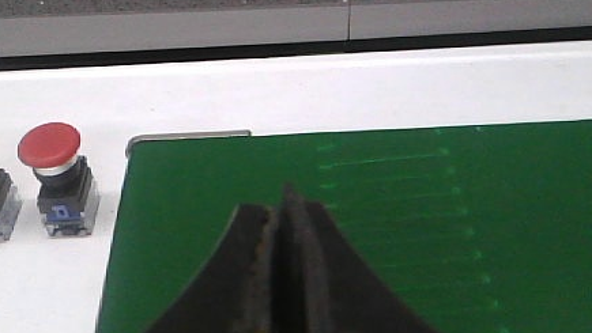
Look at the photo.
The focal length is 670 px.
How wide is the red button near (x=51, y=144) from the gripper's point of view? 3.8 cm
